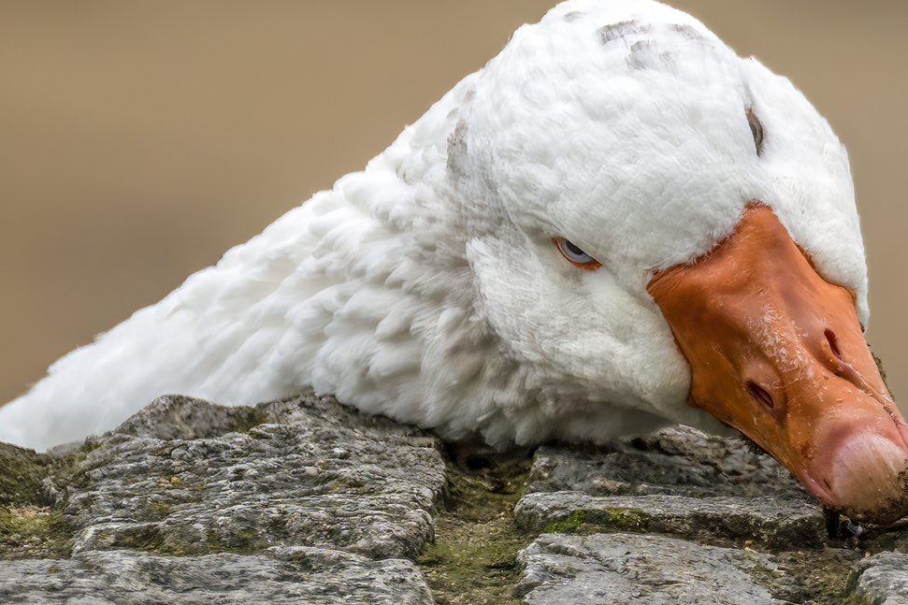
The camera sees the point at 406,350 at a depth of 58.2 cm.
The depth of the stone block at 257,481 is 51.0 cm.
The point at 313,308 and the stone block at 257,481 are 10.2 cm apart.
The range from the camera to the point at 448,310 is 57.4 cm.
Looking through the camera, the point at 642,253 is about 52.2 cm away.
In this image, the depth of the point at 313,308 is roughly 59.9 cm.
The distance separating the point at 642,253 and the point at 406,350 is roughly 9.5 cm.
